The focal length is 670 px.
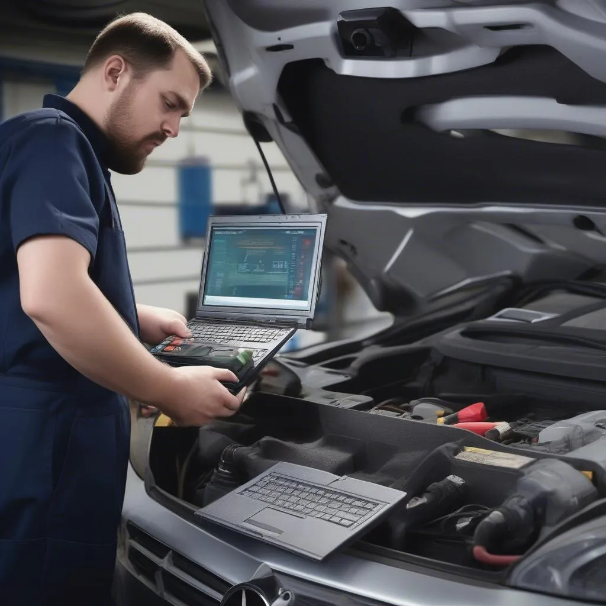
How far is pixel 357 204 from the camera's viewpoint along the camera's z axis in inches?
68.0

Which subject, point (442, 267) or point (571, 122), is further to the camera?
point (442, 267)

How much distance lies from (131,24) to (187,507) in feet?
2.60

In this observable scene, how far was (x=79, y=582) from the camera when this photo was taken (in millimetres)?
1087

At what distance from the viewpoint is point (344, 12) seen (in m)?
1.28

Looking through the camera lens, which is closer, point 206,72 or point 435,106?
point 206,72

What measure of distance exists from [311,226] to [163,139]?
1.11ft

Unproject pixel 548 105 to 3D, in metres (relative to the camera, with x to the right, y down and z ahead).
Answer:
(0.47, -0.38, 1.27)

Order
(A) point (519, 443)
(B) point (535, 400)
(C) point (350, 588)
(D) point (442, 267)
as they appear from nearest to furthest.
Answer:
(C) point (350, 588) < (A) point (519, 443) < (B) point (535, 400) < (D) point (442, 267)

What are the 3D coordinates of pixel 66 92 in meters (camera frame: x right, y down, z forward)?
(-1.00, -0.90, 2.82)

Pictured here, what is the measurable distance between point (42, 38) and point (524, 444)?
2.45 m

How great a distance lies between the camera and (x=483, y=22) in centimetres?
114

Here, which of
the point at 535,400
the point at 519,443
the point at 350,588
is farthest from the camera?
the point at 535,400

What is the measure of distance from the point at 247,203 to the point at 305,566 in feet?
11.8

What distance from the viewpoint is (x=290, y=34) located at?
1378 mm

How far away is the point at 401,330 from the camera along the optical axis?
1.71 metres

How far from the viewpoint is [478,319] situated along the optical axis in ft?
5.43

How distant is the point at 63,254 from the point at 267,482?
0.48 metres

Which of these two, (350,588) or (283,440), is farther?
(283,440)

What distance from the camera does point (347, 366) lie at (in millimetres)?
1580

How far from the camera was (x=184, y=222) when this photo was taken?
4297mm

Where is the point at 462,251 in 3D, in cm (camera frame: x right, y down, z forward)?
(40, -13, 166)

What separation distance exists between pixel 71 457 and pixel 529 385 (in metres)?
0.91
